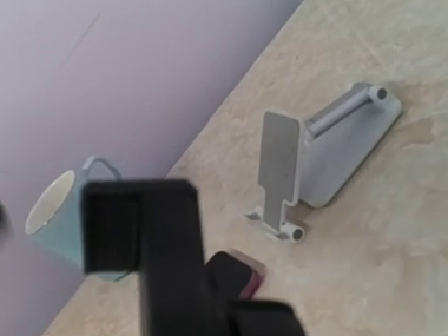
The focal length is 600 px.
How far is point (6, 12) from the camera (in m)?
0.662
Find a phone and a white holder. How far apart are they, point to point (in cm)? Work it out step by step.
Phone: pixel (236, 278), depth ~ 47.1 cm
White holder: pixel (320, 164), depth ~ 47.7 cm
Gap across the image ~ 11.6 cm
Depth gap = 47.7 - 47.1 = 0.6 cm
Distance = sqrt(gap across the image**2 + depth gap**2) = sqrt(11.6**2 + 0.6**2) = 11.6 cm
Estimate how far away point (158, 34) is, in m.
0.726
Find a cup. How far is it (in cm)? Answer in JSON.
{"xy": [52, 225], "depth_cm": 58.8}
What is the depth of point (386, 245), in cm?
38.1
